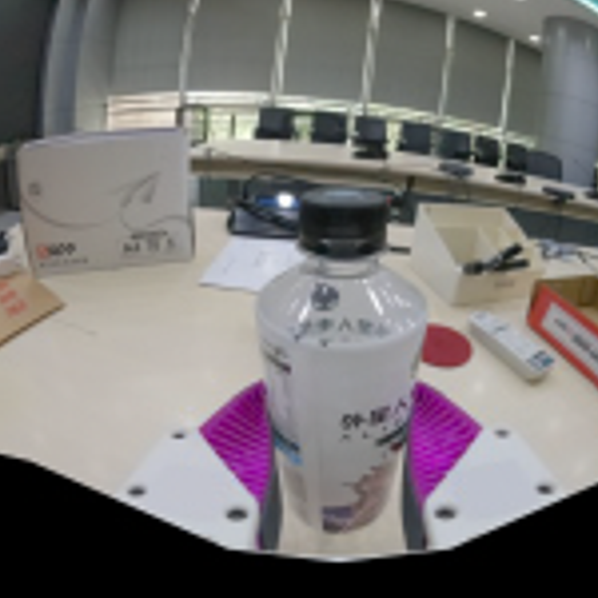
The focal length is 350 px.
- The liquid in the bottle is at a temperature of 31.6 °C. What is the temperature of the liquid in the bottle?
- 31.6 °C
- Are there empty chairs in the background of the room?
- Yes, a row of them
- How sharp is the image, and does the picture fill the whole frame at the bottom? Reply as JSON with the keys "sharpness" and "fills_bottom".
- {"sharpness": "somewhat blurry", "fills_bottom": false}
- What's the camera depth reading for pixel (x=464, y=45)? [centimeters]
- 383.8cm
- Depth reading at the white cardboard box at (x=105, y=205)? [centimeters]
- 47.9cm
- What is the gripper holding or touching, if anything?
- A plastic drink bottle
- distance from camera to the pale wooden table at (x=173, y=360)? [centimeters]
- 37.2cm
